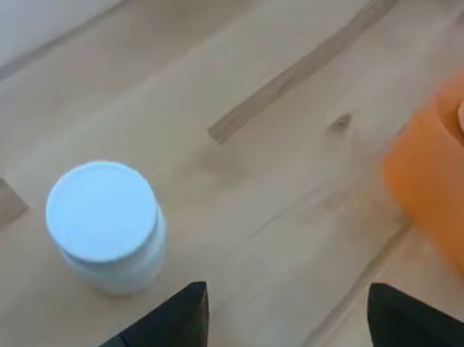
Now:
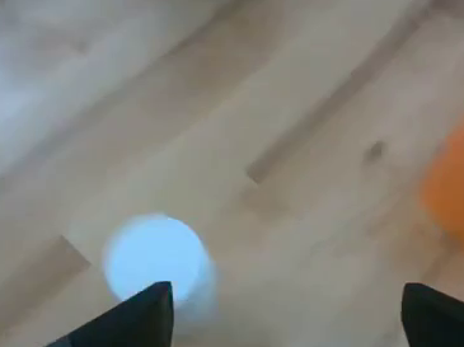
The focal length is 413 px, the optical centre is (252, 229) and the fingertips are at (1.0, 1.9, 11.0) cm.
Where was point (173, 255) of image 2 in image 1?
[123, 207]
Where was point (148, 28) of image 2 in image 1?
out of view
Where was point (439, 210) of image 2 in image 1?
[397, 187]
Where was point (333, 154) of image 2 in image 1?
[298, 122]
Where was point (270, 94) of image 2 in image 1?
[239, 53]
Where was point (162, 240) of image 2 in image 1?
[111, 190]
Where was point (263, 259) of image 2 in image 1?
[218, 223]
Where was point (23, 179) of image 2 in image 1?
out of view
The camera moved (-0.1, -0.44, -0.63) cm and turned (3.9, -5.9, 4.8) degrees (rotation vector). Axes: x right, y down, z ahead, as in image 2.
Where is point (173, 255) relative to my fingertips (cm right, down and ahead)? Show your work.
In image 1: (123, 207)
Lens distortion: small
Corrected for the turn = (123, 207) rotated by (-3.9, 5.9, -4.8) degrees = (168, 244)
Disparity in y = 244 − 255 = -11 px
Pixels from centre = 244 − 229 = 15 px
Depth = (focal length × move down − pixels from centre × move ahead) ÷ disparity = (413 × (-0.44) − 15 × (-0.63)) ÷ (-11) = (-181.72 − (-9.45)) ÷ (-11) = -172.27 ÷ (-11) = 15.7 cm
Right of the camera = (x − centre x) × depth ÷ focal length = (173 − 252) × 15.7 ÷ 413 = -3.0 cm
Down from the camera = (y − centre y) × depth ÷ focal length = (255 − 229) × 15.7 ÷ 413 = 1.0 cm
Offset = (right, down, depth) − fingertips = (-3.0, 1.0, 15.7) − (1.0, 1.9, 11.0) = (-4.0, -0.9, 4.7) cm
Between the fingers? no
